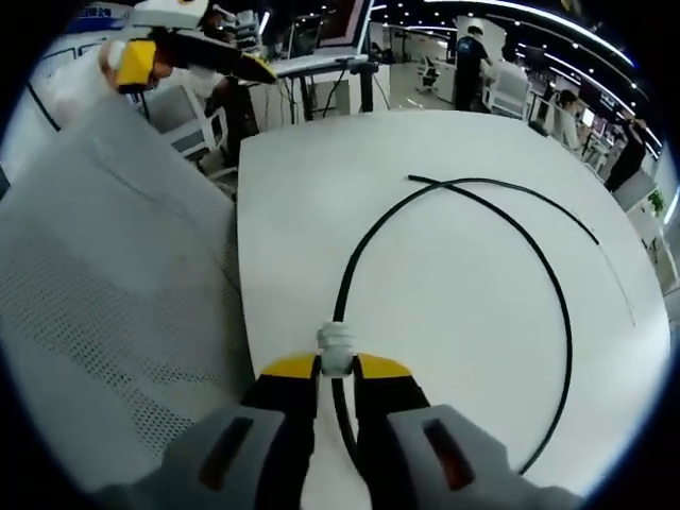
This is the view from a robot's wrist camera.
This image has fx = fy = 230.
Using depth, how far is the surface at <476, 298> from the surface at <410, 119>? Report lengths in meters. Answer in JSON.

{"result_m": 0.440}

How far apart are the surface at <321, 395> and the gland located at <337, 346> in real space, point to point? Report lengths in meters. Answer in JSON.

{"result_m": 0.060}

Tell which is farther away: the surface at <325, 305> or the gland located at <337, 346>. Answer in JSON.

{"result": "surface at <325, 305>"}

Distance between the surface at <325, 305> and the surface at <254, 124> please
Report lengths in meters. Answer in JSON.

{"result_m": 1.704}

